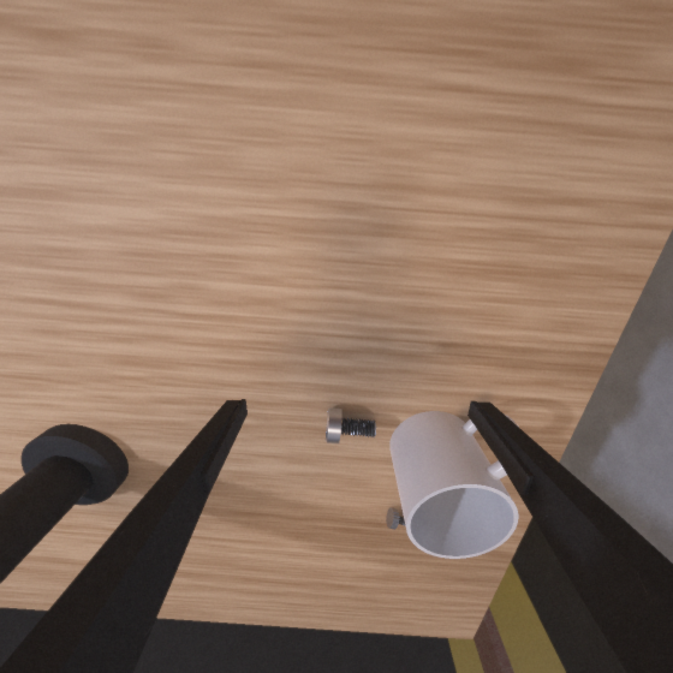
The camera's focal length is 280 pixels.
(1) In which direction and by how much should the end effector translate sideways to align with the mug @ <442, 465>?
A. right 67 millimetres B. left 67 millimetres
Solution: A
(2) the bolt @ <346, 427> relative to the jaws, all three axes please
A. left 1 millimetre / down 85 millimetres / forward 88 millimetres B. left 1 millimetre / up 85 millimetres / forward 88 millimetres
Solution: A
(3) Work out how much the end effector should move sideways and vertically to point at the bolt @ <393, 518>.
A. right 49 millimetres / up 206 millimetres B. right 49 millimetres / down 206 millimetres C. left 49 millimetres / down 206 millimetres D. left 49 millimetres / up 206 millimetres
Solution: B
